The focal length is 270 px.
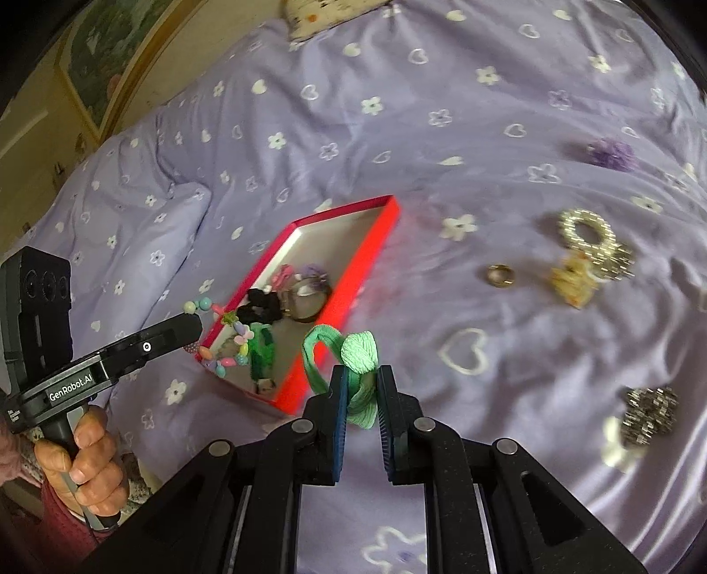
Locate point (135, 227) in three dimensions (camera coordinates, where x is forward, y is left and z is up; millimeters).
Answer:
(663, 756, 258)

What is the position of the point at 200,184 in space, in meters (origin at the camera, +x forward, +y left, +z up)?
(0.716, 0.514, 0.388)

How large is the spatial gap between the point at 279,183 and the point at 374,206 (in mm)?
327

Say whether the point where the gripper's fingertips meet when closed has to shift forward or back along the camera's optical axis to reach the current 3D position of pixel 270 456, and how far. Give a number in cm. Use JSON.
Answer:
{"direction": "back", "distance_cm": 6.6}

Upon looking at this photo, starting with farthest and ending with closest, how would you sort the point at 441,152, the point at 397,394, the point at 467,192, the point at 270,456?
1. the point at 441,152
2. the point at 467,192
3. the point at 397,394
4. the point at 270,456

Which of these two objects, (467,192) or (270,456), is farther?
(467,192)

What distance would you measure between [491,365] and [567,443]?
0.077m

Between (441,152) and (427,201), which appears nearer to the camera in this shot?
(427,201)

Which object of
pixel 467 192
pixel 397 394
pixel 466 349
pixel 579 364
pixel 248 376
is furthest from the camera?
pixel 467 192

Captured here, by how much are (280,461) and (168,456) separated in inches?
13.04

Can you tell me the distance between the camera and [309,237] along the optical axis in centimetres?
43.6

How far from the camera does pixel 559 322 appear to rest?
0.161 m

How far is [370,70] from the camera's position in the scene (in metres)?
0.405

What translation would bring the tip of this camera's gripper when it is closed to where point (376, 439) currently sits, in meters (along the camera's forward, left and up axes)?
(0.033, -0.011, -0.052)

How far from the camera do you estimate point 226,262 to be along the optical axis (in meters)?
0.520

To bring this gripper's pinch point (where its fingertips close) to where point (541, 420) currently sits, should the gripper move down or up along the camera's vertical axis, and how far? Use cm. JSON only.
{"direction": "down", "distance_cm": 3.2}

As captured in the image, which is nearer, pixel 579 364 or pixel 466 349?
pixel 579 364

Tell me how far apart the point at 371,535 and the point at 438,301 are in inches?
7.33

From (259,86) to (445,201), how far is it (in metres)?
0.527

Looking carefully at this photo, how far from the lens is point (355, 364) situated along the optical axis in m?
0.117

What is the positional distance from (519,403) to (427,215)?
24.5 cm

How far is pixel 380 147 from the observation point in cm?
46.1

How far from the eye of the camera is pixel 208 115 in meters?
0.524

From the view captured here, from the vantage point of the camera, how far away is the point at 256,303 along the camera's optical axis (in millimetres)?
345

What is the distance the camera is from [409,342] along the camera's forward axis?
21.4 centimetres

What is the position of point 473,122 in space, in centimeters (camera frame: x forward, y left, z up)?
(37.6, -20.5, 32.5)

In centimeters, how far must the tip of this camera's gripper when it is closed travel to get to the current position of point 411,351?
8.7
